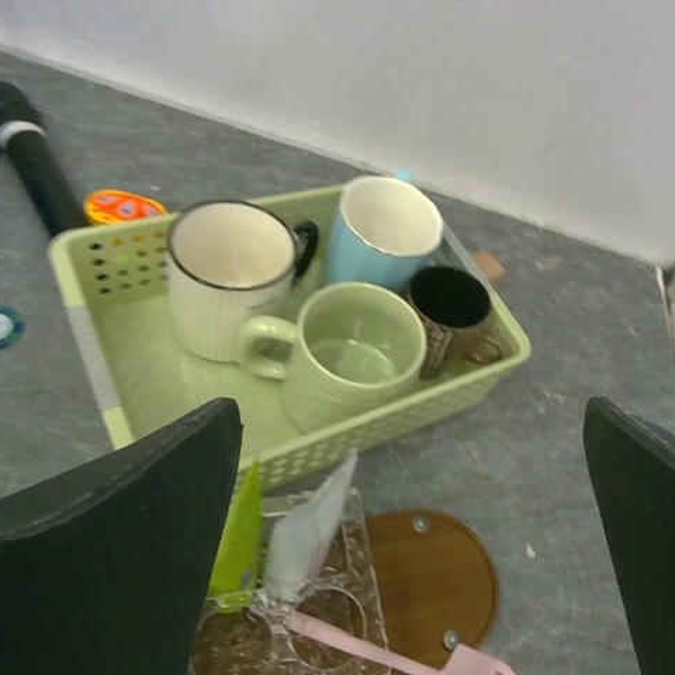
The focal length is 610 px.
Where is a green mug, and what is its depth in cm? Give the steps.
Pixel: (360, 319)
Endpoints: (310, 296), (360, 412)
Apparent span = sqrt((360 - 310)**2 + (412 - 296)**2) = 126 px
Actual span ~ 9.0 cm
Depth = focal length * actual span / apparent span = 610 * 9.0 / 126 = 43.6 cm
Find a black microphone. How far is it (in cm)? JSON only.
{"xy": [9, 111], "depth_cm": 52.3}
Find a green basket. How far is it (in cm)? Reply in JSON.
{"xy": [153, 380], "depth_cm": 45.5}
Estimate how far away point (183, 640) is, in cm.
11.2
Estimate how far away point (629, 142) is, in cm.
62.9
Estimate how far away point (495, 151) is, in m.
0.659
